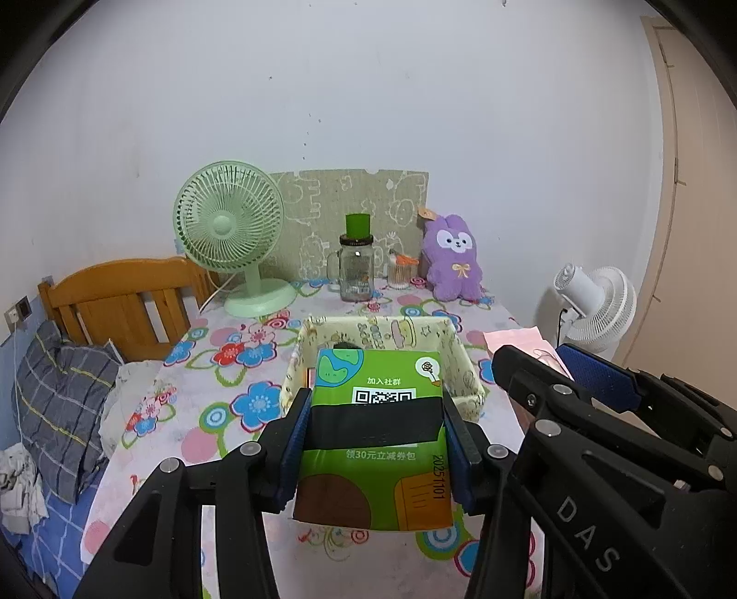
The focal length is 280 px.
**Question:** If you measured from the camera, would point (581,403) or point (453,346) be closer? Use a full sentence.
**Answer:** Between point (581,403) and point (453,346), the one more in the foreground is point (581,403).

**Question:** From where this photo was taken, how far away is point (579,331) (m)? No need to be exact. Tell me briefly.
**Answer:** Looking through the camera, point (579,331) is about 0.68 m away.

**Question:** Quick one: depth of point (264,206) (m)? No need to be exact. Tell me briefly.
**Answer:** The camera depth at point (264,206) is 0.43 m.

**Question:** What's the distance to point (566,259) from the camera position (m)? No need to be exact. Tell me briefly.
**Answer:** The camera sees point (566,259) at a depth of 0.78 m.

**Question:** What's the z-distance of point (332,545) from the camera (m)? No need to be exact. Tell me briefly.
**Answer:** Point (332,545) appears at a camera distance of 0.20 m.

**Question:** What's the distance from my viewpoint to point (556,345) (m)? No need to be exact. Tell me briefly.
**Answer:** Point (556,345) lies at roughly 0.74 m from the camera.

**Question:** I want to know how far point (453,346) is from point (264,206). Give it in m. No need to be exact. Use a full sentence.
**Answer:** The real-world distance between point (453,346) and point (264,206) is approximately 0.38 m.

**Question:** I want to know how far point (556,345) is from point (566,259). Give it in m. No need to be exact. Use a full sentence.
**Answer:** The vector from point (556,345) to point (566,259) has a length of 0.30 m.

